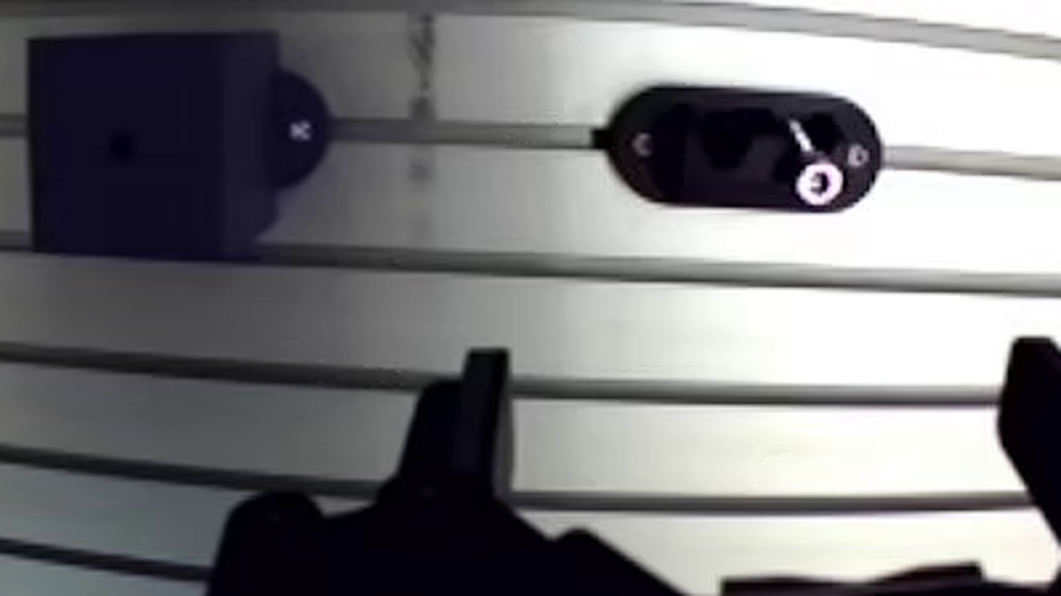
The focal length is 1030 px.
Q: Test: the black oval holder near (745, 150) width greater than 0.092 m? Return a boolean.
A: False
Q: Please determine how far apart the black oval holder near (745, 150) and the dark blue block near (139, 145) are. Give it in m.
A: Around 0.207 m, point to point.
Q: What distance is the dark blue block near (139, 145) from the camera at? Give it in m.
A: It's roughly 0.313 m from the lens.
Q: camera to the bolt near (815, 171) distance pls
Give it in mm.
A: Around 343 mm.
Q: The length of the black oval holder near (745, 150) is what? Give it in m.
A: It comes to about 0.109 m.
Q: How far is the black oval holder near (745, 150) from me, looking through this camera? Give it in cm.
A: About 35.4 cm from the camera.
